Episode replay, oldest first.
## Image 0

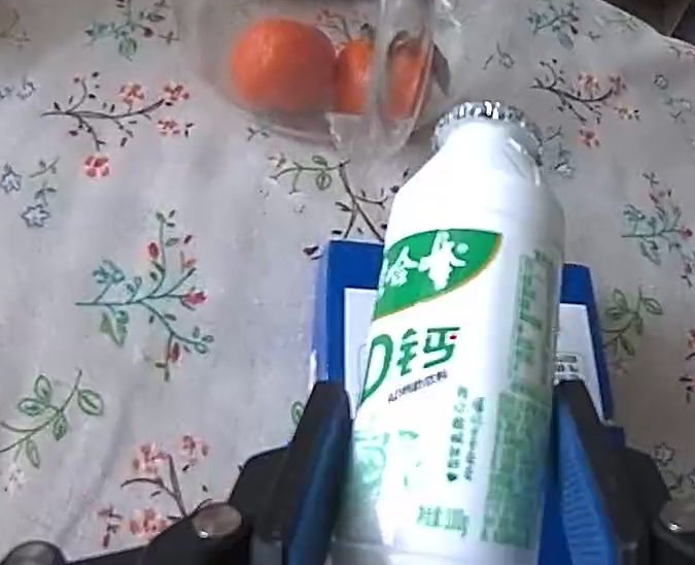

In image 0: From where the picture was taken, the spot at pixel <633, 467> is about 9 cm away.
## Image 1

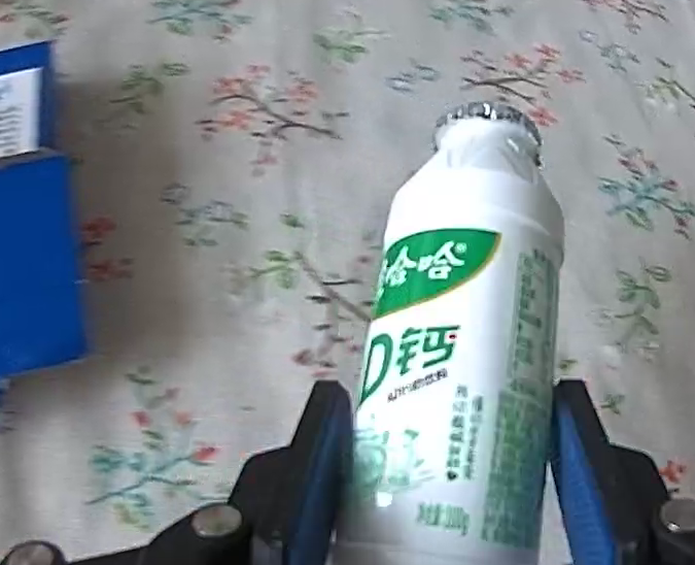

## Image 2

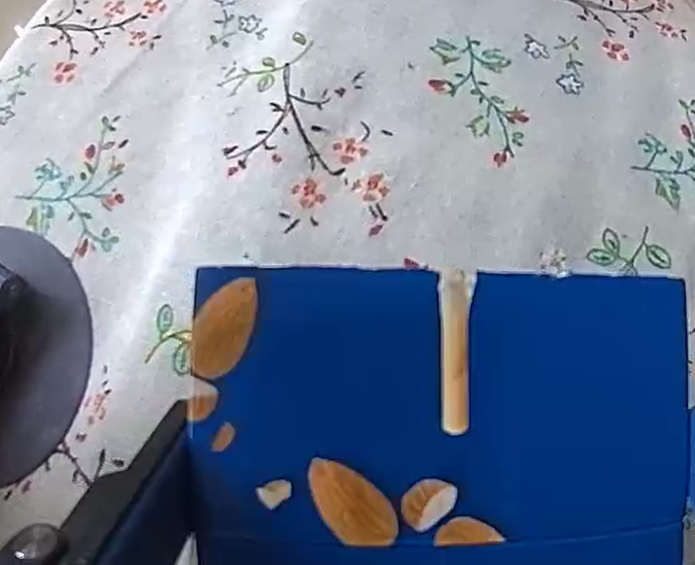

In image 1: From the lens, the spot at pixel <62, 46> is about 24 cm away.
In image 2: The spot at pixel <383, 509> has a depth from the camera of 10 cm.
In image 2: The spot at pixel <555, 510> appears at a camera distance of 10 cm.
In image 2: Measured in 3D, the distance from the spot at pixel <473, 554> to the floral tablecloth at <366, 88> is 15 cm.
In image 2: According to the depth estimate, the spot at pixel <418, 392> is 11 cm from the camera.
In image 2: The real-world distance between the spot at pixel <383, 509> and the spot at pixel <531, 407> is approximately 3 cm.
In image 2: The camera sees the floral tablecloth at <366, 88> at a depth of 20 cm.
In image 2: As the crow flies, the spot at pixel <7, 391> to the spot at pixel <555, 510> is 16 cm.
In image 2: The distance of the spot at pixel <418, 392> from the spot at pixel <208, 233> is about 10 cm.
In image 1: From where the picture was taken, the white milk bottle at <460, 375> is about 10 cm away.
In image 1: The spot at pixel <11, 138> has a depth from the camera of 19 cm.
